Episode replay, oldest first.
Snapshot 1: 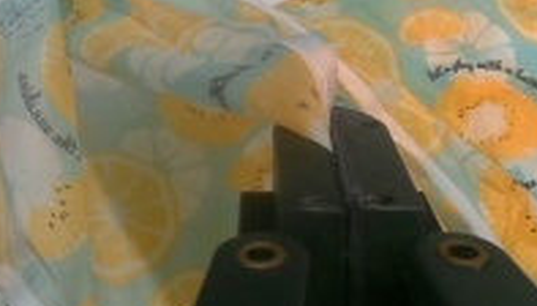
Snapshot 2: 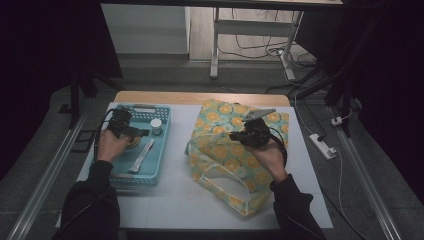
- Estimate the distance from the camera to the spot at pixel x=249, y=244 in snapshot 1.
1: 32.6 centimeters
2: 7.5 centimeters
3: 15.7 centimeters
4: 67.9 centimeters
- 2
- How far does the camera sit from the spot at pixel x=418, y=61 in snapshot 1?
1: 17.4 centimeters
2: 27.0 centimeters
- 2
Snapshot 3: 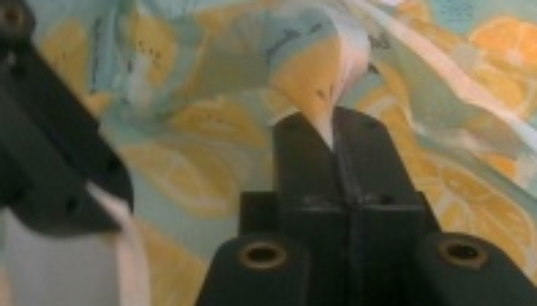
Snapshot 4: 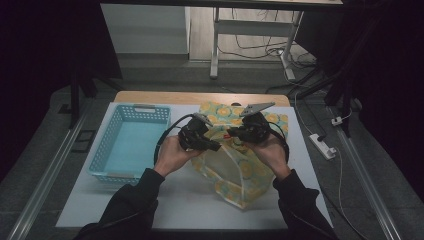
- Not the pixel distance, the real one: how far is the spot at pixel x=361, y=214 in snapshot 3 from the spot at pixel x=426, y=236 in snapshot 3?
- 0.9 centimeters
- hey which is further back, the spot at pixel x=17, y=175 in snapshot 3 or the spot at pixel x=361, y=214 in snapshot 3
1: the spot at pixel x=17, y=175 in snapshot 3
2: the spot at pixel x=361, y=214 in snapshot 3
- 1
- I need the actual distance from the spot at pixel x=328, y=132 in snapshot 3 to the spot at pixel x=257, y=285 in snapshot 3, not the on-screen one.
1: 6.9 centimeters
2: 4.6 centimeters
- 2
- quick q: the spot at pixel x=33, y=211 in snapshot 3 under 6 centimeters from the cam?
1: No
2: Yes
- 1
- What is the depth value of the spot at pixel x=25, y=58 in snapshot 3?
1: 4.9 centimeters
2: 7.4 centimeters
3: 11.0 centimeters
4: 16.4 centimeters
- 3
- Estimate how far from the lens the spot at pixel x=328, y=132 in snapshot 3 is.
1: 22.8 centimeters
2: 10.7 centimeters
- 2
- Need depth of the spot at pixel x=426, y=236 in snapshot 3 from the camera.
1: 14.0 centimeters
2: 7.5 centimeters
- 2
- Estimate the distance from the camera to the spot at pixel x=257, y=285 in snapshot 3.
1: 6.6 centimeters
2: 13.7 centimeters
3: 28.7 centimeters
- 1
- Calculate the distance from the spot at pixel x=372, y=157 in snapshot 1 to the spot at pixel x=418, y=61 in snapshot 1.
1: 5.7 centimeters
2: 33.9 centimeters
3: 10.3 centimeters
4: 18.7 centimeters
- 4
